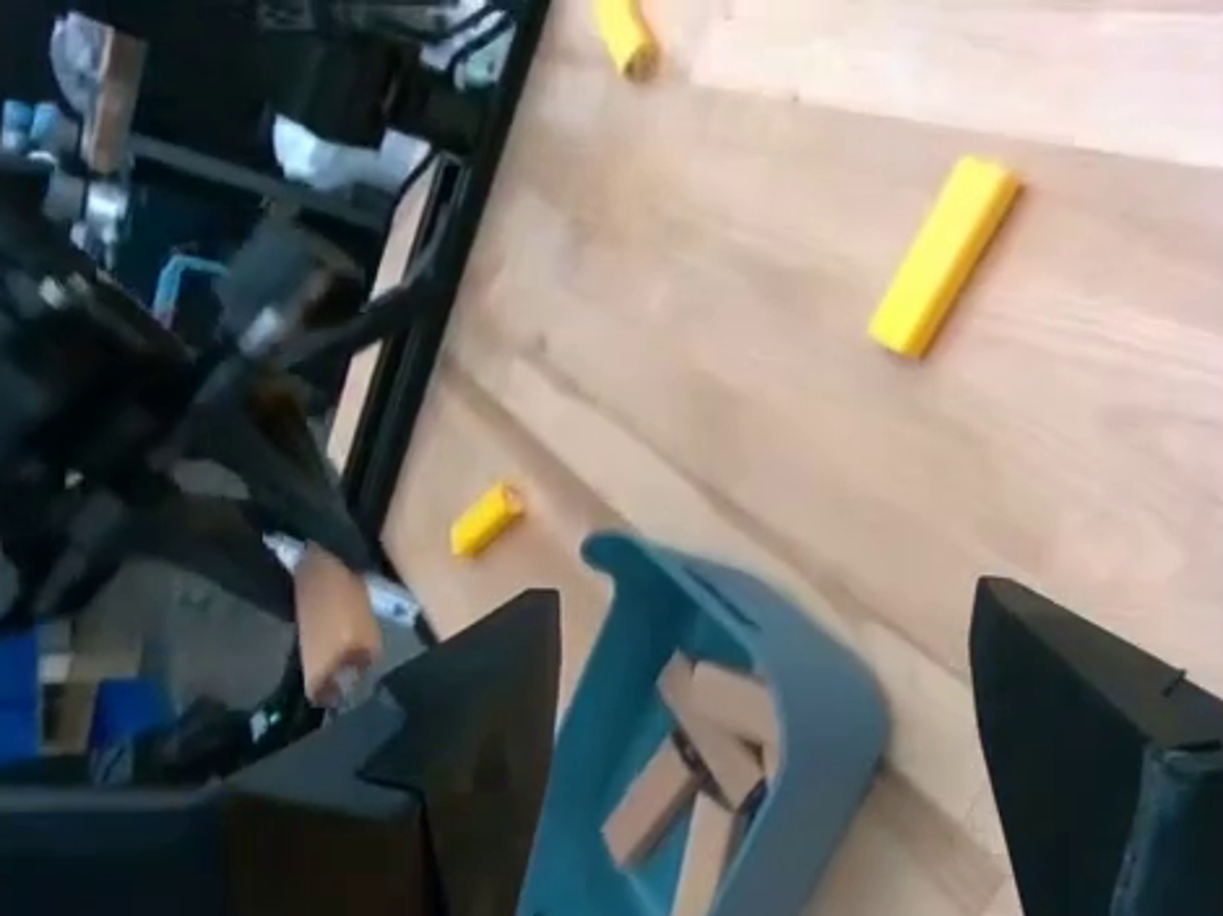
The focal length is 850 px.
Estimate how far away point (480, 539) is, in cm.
58.3
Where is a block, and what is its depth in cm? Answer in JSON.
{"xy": [982, 186], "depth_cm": 31.0}
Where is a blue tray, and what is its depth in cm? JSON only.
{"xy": [722, 615], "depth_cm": 30.1}
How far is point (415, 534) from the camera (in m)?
0.692
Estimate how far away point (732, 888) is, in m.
0.279
